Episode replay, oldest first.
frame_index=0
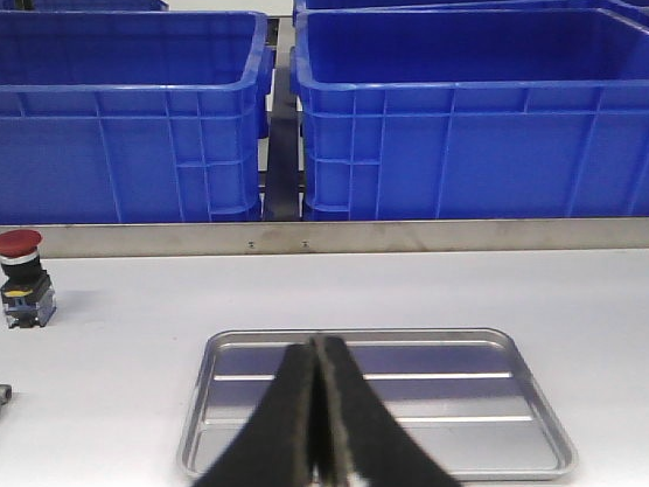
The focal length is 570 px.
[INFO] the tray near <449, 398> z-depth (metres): 0.404
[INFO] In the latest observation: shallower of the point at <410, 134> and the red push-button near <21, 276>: red push-button near <21, 276>
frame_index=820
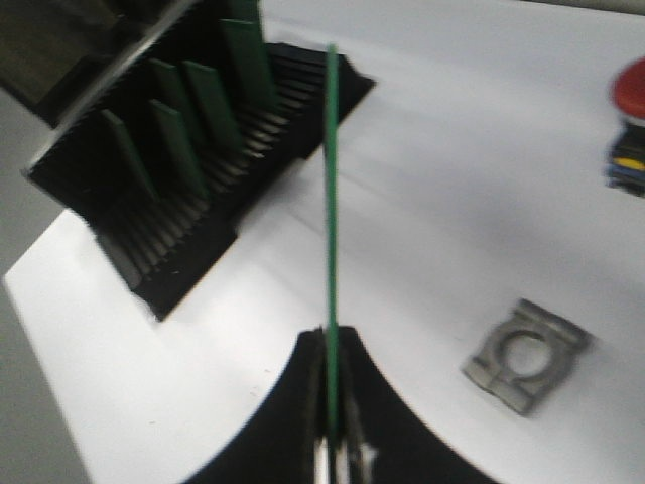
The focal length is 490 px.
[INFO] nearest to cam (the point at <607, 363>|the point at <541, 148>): point at <607, 363>
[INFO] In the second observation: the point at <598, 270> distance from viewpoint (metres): 0.272
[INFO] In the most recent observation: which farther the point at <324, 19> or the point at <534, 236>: point at <324, 19>
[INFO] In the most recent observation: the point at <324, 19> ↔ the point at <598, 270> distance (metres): 0.389
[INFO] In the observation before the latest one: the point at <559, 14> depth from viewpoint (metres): 0.799
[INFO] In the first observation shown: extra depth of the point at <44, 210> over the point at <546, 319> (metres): 0.089
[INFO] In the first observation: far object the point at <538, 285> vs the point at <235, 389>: point at <538, 285>
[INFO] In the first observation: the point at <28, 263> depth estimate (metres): 0.463
